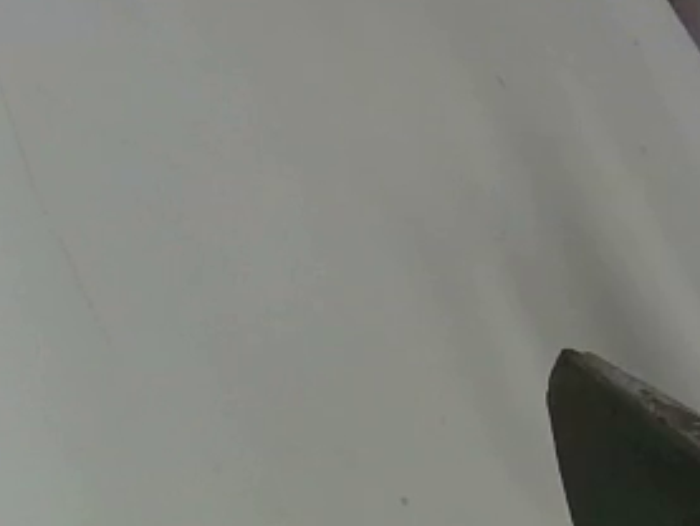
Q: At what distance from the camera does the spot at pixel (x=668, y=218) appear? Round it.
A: 0.75 m.
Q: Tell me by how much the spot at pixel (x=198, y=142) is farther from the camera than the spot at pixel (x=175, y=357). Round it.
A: 0.08 m.
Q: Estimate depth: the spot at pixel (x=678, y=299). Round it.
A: 0.70 m.
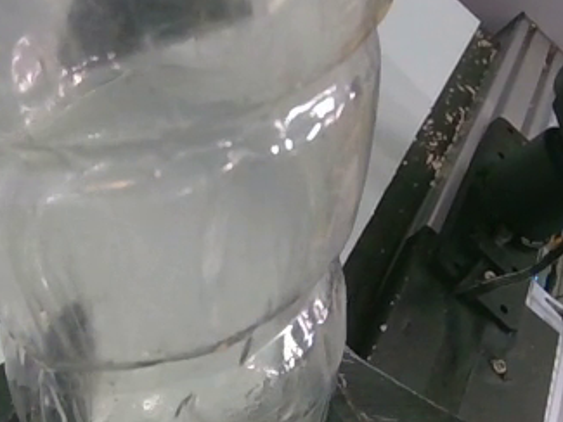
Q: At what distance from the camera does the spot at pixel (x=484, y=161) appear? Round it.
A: 0.52 m.
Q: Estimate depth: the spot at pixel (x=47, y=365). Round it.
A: 0.08 m.
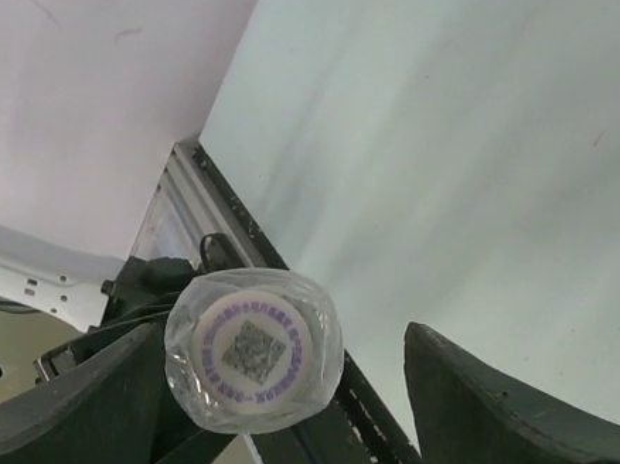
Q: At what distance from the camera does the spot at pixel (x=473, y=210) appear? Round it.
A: 0.39 m.
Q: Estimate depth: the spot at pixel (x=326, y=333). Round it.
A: 0.17 m.
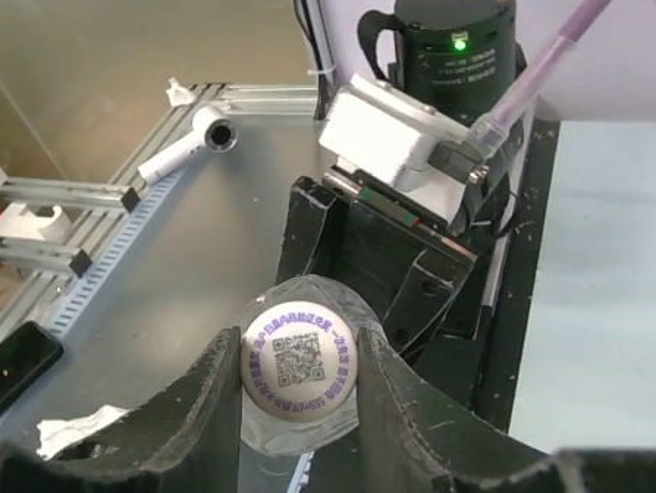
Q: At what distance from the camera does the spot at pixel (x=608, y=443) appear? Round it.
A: 0.46 m.
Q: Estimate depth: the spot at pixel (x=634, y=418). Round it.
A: 0.46 m.
